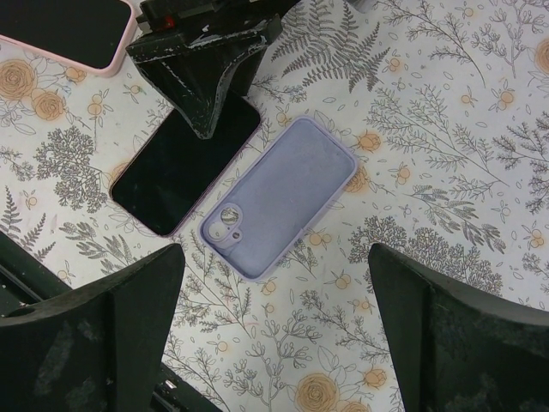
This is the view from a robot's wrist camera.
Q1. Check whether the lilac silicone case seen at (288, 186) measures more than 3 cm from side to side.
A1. yes

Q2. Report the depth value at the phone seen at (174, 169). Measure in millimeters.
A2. ~304 mm

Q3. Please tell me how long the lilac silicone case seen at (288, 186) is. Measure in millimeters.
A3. ~152 mm

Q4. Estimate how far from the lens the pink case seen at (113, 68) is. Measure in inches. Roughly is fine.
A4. ~12 in

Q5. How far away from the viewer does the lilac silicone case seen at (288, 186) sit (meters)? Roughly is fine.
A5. ~0.31 m

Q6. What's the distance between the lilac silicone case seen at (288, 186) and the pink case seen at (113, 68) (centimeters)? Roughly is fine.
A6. ~19 cm

